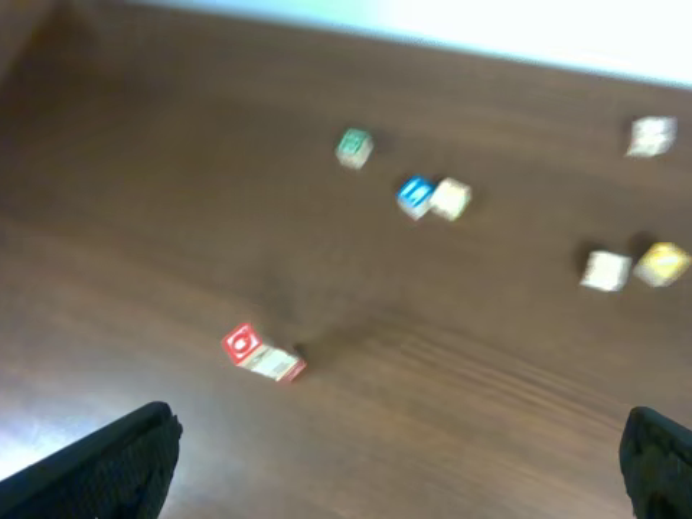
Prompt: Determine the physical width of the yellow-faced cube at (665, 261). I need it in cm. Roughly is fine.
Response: 4 cm

